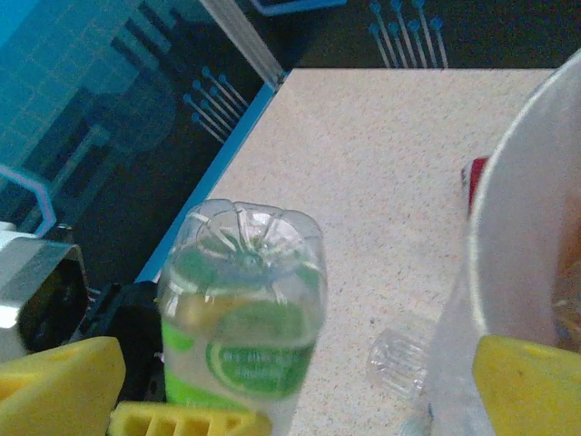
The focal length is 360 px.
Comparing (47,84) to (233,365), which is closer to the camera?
(233,365)

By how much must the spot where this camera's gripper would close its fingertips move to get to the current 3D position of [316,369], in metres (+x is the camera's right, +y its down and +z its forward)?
(0.031, 0.160, 0.374)

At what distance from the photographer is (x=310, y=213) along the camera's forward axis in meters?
0.598

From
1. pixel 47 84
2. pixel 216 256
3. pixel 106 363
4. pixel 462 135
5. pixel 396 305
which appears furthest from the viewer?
pixel 47 84

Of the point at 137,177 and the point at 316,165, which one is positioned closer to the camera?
the point at 316,165

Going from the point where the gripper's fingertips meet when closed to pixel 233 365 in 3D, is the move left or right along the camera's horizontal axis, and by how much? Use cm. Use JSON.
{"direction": "left", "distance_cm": 2.2}

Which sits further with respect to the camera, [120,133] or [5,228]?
[120,133]

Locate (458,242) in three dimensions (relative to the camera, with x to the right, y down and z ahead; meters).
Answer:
(0.210, 0.027, 0.444)

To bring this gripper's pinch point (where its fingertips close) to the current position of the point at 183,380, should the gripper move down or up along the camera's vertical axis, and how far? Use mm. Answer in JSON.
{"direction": "down", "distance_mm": 26}

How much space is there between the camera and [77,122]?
63.2cm

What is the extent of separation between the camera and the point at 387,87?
0.637 metres

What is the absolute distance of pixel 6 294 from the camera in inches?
4.75

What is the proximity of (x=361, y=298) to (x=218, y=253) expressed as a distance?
0.387 metres

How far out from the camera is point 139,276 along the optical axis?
0.797 metres

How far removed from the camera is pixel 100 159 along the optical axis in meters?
0.675

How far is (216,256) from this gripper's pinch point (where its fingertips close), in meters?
0.046

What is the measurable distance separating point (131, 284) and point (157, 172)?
60.8 centimetres

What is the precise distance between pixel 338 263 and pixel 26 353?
42.8cm

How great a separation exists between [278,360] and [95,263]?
722 mm

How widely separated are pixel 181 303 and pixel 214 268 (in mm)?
15

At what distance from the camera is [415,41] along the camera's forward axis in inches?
22.47

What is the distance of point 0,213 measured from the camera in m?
0.594

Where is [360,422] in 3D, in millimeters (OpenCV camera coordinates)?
(80, 233, 408)

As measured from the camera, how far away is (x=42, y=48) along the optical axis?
569mm

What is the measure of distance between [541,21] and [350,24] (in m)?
0.288

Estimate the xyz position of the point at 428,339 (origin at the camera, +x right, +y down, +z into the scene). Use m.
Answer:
(0.156, 0.134, 0.404)

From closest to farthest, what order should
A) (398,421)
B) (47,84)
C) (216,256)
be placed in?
(216,256)
(398,421)
(47,84)
